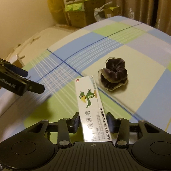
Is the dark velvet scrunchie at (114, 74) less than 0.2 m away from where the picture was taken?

yep

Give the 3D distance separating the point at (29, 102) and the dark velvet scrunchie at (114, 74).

About 0.193 m, straight-line.

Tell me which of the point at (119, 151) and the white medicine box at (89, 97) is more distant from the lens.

The white medicine box at (89, 97) is further away.

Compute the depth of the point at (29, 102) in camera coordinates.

0.202 m from the camera.

